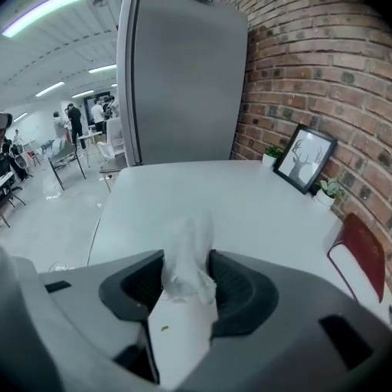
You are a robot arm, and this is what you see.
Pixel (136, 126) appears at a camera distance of 394 mm.
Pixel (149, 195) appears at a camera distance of 251 mm.
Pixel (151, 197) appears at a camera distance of 245 mm.
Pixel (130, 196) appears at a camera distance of 242 mm.
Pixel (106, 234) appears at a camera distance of 161 mm.
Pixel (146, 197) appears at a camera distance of 245 mm.
